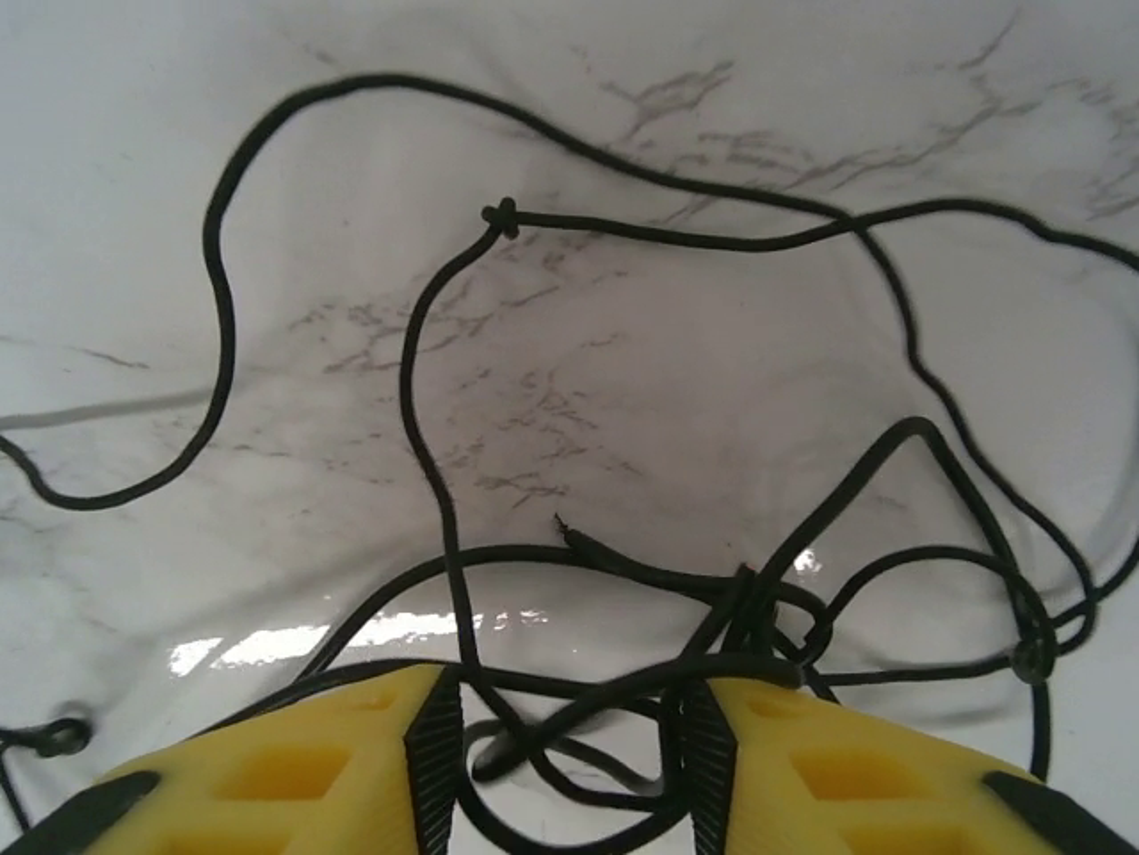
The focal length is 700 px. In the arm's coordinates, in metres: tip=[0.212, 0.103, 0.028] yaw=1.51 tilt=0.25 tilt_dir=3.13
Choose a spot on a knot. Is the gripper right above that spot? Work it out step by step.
Knot: pixel (504, 218)
Where the gripper would land: (575, 621)
Gap right in the picture ≈ -0.010 m
Gap up in the picture ≈ 0.064 m
Picture right, in the arm's axes = (cos(yaw), sin(yaw)) = (cos(1.51), sin(1.51)) = (0.061, 0.998)
Picture up, in the arm's axes = (-sin(yaw), cos(yaw)) = (-0.998, 0.061)
Move = gap right × picture right + gap up × picture up = -0.010 × (0.061, 0.998) + 0.064 × (-0.998, 0.061) = (-0.064, -0.006) m
New position = tip + move = (0.212, 0.103) + (-0.064, -0.006) = (0.148, 0.097) m
Distance to move = √((-0.064)² + (-0.006)²) = 0.064 m
Lined up (within 0.02 m)? 0.064 ≥ 0.02, so no
